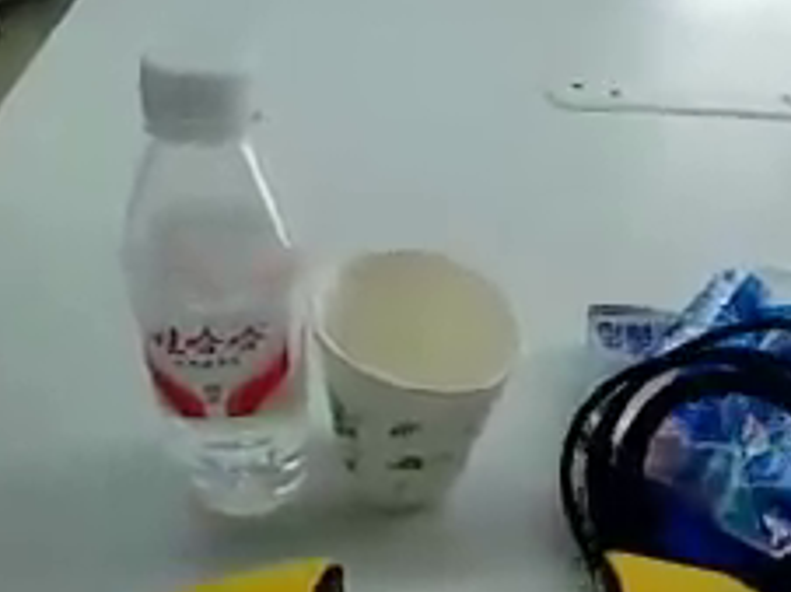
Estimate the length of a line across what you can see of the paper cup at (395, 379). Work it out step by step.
Actual size ≈ 8.9 cm
Edge pixels: (350, 474), (453, 259)
Size in the image = √((453 − 350)² + (474 − 259)²) = 238 px
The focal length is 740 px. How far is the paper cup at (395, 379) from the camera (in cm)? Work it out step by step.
Depth = focal length × actual size / size in the image = 740 × 8.9 / 238 = 27.7 cm
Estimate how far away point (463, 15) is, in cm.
73.3
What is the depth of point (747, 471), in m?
0.276
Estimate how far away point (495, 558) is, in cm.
26.3
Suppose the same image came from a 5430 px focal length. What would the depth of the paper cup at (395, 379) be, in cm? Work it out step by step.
Depth = focal length × actual size / size in the image = 5430 × 8.9 / 238 = 203.1 cm
